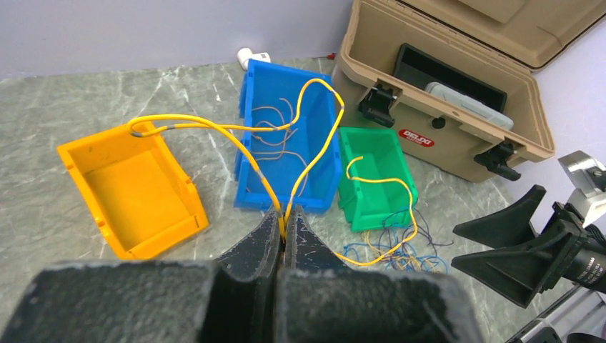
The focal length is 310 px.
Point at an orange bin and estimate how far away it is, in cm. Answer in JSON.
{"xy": [135, 185], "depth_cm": 47.4}
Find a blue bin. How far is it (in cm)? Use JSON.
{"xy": [274, 81], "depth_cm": 55.6}
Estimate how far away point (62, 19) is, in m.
0.460
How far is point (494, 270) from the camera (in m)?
0.340
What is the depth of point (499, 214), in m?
0.411
